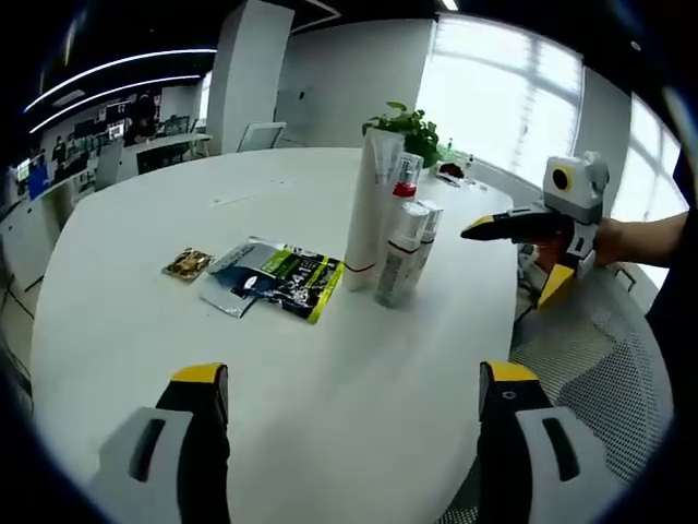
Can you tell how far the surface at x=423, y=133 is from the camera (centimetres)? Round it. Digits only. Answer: 89
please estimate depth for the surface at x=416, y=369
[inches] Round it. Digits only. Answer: 8
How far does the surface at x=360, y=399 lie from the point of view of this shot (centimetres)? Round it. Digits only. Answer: 18
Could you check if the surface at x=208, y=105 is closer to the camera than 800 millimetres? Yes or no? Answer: no
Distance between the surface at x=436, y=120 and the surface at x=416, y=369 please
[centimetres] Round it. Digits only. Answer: 261
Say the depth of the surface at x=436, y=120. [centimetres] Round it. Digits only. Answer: 206
